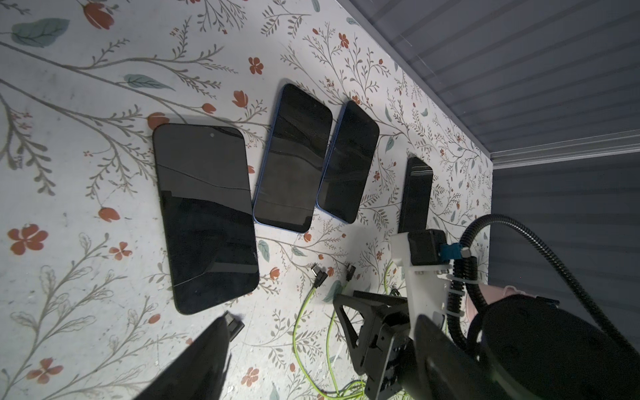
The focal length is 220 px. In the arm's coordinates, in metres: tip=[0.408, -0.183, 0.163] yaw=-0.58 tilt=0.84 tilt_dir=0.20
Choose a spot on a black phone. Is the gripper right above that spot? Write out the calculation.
Black phone: pixel (201, 154)
Where the gripper would land: (226, 270)
Offset right in the picture ≈ -0.024 m
Offset up in the picture ≈ 0.094 m
Picture right, in the arm's axes = (cos(yaw), sin(yaw)) = (cos(-0.58), sin(-0.58)) = (0.836, -0.548)
Picture up, in the arm's axes = (-sin(yaw), cos(yaw)) = (0.548, 0.836)
Move = offset right × picture right + offset up × picture up = -0.024 × (0.836, -0.548) + 0.094 × (0.548, 0.836) = (0.031, 0.092) m
Goal = tip + move = (0.408, -0.183) + (0.031, 0.092) = (0.439, -0.091) m
Length of the move = √(0.031² + 0.092²) = 0.097 m
Lined up (within 0.02 m)? 0.097 ≥ 0.02, so no
